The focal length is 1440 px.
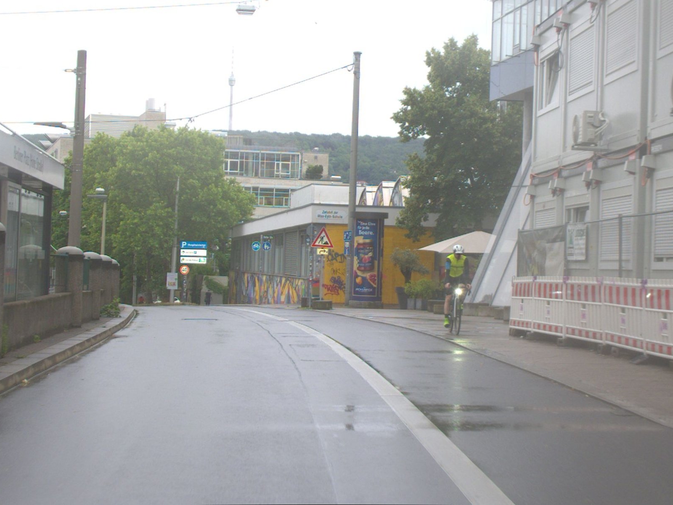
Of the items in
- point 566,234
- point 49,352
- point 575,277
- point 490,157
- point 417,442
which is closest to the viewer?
point 417,442

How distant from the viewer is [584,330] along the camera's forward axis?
23.0 meters

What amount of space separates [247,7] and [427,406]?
3158cm

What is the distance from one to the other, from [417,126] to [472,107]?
9.34 ft

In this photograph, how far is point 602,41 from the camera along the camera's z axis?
2328 centimetres

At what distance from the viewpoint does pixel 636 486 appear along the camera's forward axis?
897cm

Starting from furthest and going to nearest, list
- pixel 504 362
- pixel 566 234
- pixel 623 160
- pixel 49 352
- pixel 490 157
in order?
pixel 490 157, pixel 566 234, pixel 623 160, pixel 504 362, pixel 49 352

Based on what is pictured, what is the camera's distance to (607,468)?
993 centimetres

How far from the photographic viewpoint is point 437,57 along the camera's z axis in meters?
64.8

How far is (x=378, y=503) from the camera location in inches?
326

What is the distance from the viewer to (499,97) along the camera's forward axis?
2476 inches

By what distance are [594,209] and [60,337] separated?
29.9 ft

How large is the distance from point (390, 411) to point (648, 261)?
335 inches

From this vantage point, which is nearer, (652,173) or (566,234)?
(652,173)

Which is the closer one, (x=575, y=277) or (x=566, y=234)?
(x=575, y=277)

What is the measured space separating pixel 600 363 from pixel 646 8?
5.43m

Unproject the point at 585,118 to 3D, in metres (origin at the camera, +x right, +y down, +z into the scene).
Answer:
(4.22, -2.25, 24.47)

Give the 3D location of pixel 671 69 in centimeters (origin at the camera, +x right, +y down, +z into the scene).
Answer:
(452, -245, 1949)

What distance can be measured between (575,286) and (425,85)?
38569 mm

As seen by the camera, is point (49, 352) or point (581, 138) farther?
point (581, 138)

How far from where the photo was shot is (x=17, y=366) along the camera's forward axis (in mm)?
15685

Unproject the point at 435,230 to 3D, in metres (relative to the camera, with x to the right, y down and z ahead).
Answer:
(4.63, -1.03, 67.09)

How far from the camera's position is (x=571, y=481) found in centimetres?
913
